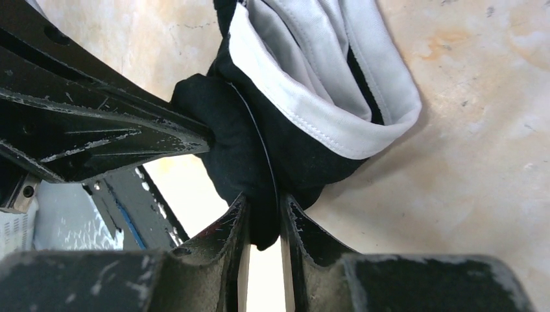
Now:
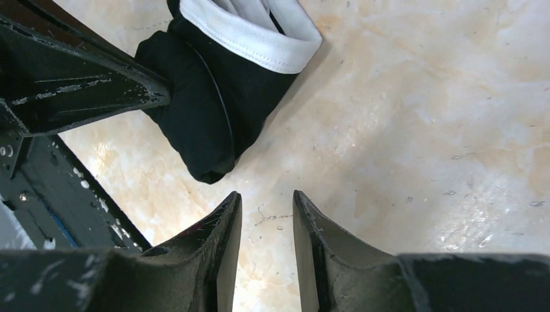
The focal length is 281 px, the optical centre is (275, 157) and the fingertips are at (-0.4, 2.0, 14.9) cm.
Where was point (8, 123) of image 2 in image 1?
[43, 175]
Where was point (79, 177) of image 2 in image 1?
[140, 177]
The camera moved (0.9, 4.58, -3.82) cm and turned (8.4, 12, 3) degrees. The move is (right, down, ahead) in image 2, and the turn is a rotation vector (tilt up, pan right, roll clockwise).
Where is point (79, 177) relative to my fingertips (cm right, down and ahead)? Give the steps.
Match in image 1: (140, 177)
Lens distortion: small
Corrected for the turn = (140, 177) rotated by (-8.4, -12, -3) degrees = (56, 235)
Disparity in y = 235 - 177 = 58 px
Pixels from centre = 235 - 157 = 78 px
Depth = (focal length * move down - pixels from centre * move ahead) / disparity = (281 * 4.58 - 78 * (-3.82)) / 58 = (1286.98 - (-297.96)) / 58 = 1584.94 / 58 = 27.3 cm
Right of the camera ~ -19.2 cm
Down from the camera ~ 1.9 cm
From the fingertips = (right, down, depth) - fingertips = (-19.2, 1.9, 27.3) - (-0.4, 2.0, 14.9) = (-18.8, -0.1, 12.4) cm
Between the fingers? no
